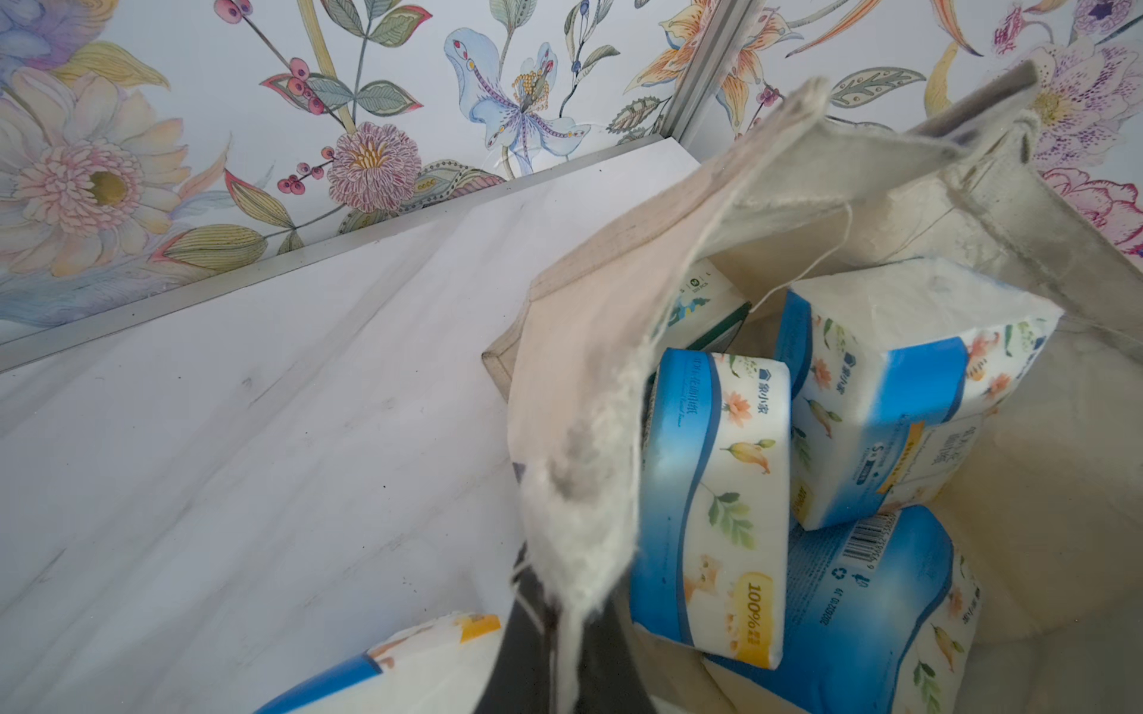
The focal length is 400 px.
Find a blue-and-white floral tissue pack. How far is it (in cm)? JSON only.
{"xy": [911, 343], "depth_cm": 18.4}
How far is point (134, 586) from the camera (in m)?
0.222
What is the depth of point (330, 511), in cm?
26.3
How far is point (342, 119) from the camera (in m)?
0.327
